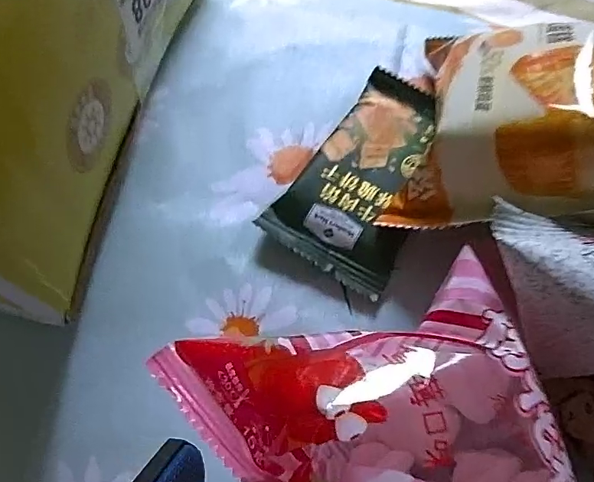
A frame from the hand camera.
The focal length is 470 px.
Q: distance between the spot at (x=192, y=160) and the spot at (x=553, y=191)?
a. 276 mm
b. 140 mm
b
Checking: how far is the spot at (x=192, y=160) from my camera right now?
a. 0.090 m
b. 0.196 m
b
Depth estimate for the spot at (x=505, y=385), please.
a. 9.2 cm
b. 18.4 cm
a
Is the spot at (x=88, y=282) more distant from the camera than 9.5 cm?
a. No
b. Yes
b
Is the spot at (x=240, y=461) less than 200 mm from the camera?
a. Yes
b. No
a
